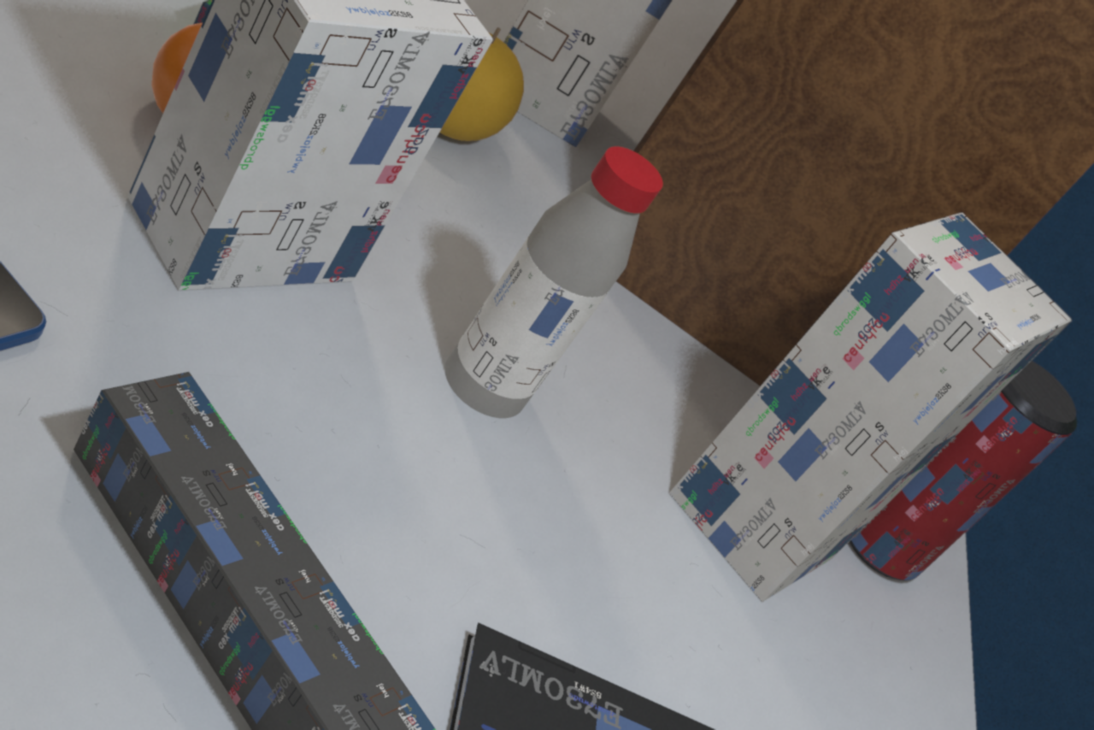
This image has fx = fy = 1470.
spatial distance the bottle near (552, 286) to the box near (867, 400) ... 6.0 inches.
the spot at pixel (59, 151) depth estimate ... 27.8 inches.
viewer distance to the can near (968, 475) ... 29.6 inches.
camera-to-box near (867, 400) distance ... 26.6 inches.
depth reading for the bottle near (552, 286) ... 26.7 inches.
